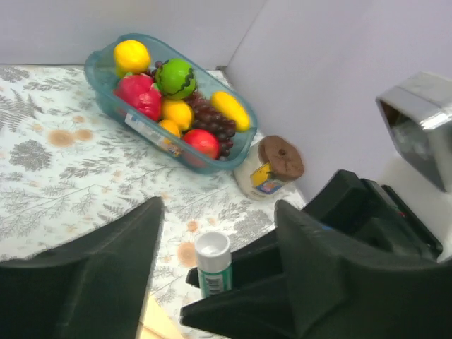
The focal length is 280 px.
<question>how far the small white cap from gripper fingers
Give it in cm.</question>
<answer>Approx. 2.1 cm</answer>
